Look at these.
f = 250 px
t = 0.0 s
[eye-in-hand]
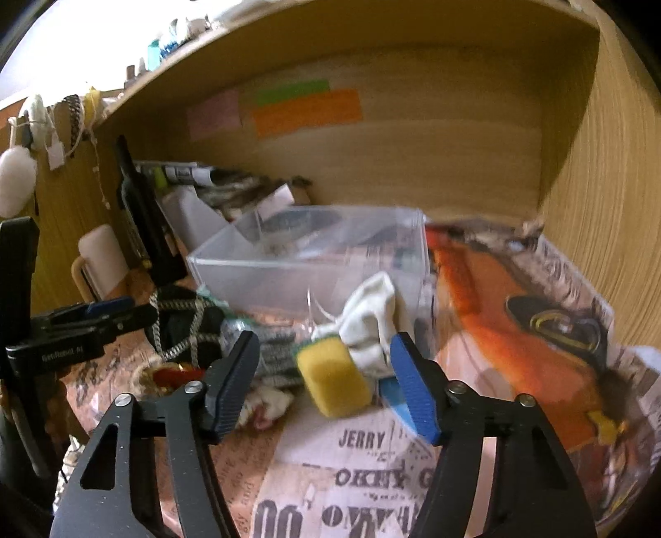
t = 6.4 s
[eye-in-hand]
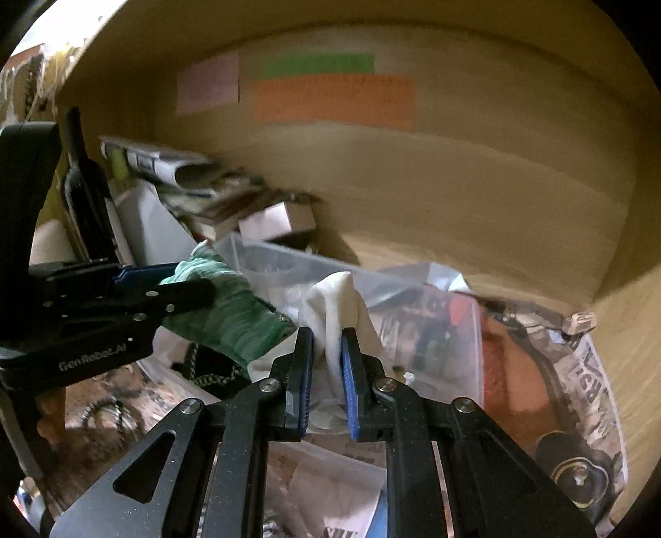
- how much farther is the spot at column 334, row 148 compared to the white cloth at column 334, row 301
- ~162 millimeters
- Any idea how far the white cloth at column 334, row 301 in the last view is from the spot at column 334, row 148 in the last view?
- ~229 millimeters
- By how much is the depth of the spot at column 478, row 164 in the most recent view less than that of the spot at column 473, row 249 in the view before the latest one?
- 142 millimeters
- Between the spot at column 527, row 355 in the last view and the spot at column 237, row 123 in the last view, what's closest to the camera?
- the spot at column 527, row 355 in the last view
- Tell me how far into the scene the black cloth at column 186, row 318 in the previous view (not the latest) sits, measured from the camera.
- ~210 millimeters
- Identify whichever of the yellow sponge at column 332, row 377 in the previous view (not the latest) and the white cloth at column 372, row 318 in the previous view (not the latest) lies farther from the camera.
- the white cloth
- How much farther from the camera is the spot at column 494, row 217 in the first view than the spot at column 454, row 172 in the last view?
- 128 millimeters
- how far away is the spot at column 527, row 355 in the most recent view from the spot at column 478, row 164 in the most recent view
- ~226 millimeters
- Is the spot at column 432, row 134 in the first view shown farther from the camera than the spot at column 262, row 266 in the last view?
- yep
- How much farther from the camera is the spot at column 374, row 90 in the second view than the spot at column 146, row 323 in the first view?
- 54 millimeters
